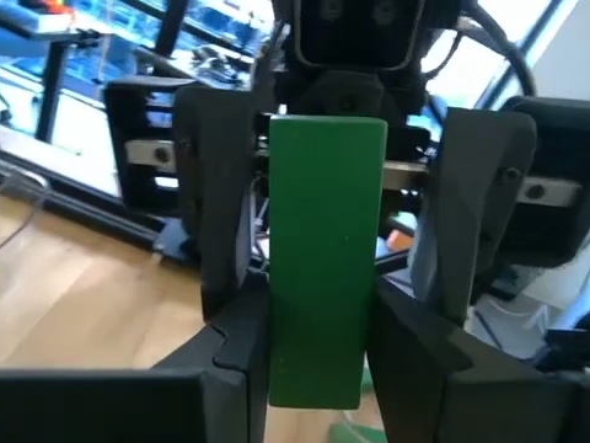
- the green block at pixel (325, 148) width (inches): 1.0
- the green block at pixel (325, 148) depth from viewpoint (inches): 3.5
